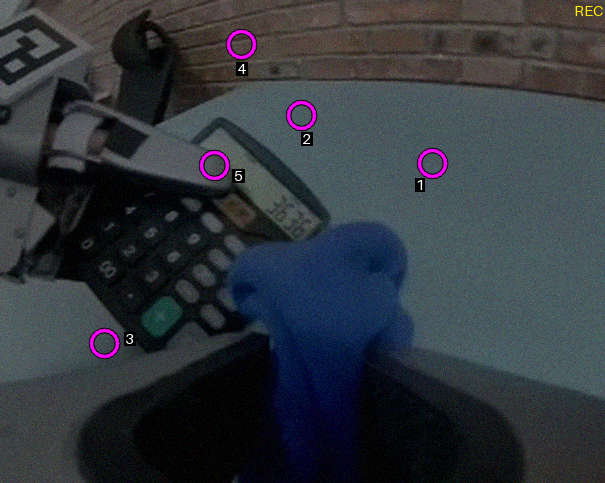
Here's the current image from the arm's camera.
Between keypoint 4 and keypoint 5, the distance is 75.3 cm.
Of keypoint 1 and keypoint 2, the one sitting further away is keypoint 2.
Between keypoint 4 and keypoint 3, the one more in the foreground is keypoint 3.
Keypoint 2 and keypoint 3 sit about 45.2 cm from each other.
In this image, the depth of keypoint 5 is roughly 18.1 cm.
